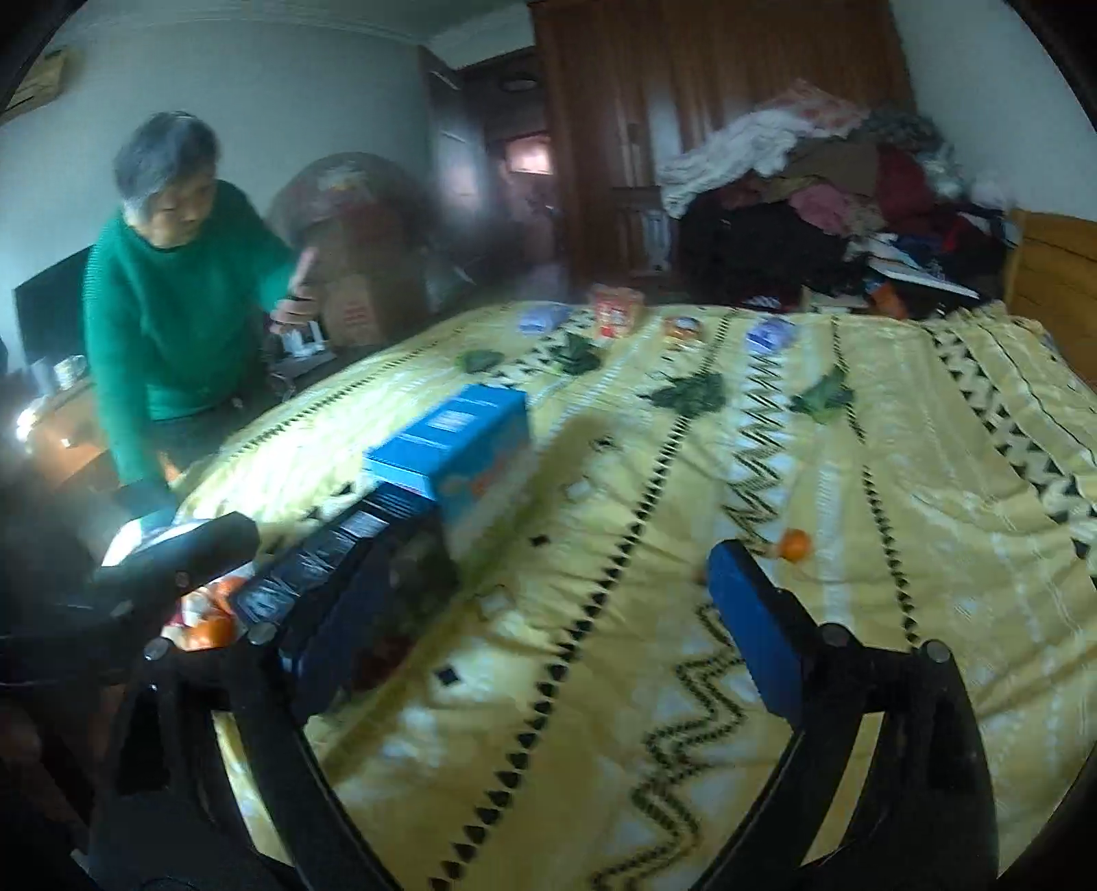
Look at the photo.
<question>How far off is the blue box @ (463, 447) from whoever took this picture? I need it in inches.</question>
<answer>14.9 inches</answer>
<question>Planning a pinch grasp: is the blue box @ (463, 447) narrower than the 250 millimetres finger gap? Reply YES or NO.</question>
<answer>YES</answer>
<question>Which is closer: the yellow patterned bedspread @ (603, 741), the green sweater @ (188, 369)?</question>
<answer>The yellow patterned bedspread</answer>
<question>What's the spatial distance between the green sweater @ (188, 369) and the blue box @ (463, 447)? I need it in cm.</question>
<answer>68.8 centimetres</answer>
